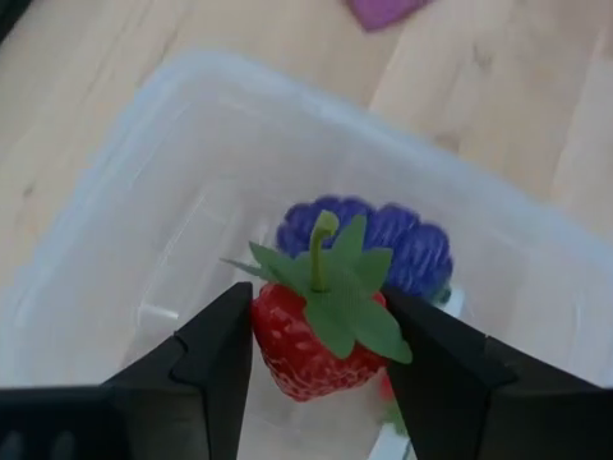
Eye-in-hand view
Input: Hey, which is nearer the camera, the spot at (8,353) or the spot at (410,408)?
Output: The spot at (410,408)
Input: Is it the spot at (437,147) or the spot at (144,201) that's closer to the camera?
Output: The spot at (144,201)
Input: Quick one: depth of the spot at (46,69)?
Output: 0.169 m
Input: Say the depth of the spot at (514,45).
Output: 0.209 m
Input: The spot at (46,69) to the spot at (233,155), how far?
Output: 0.088 m
